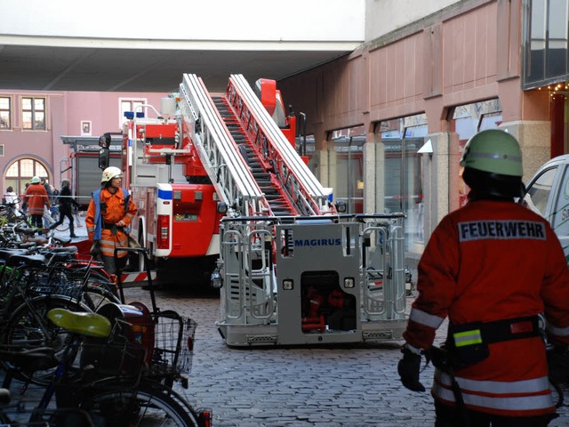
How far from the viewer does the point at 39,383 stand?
7191 millimetres

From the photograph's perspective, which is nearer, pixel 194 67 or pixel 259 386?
pixel 259 386

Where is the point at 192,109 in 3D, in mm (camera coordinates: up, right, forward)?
(1638, -1456, 16375)

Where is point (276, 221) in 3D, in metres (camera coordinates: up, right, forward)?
(-0.09, -0.08, 10.62)

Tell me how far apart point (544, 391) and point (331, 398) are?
3914 millimetres

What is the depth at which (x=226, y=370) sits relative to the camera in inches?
358

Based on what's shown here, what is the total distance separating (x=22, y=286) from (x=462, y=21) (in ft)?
37.3

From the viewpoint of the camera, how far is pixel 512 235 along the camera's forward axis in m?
4.15

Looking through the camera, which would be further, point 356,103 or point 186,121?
point 356,103

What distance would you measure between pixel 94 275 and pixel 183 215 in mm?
5213

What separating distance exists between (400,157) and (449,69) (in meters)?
3.51

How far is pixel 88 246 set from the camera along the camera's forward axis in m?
15.7

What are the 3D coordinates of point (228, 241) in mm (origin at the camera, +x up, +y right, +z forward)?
(-282, -567, 10406)

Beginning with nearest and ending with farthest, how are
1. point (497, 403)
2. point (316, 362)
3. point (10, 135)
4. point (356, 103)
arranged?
point (497, 403), point (316, 362), point (356, 103), point (10, 135)

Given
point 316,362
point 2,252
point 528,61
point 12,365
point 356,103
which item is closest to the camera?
point 12,365

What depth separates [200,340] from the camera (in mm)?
10891

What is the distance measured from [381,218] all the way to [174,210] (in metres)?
4.68

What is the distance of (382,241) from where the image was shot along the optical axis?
1053 cm

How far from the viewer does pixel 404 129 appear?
2094 cm

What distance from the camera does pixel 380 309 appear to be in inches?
413

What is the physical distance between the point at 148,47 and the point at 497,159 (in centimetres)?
1886

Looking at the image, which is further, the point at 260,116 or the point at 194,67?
the point at 194,67

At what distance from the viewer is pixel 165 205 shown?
14180 mm
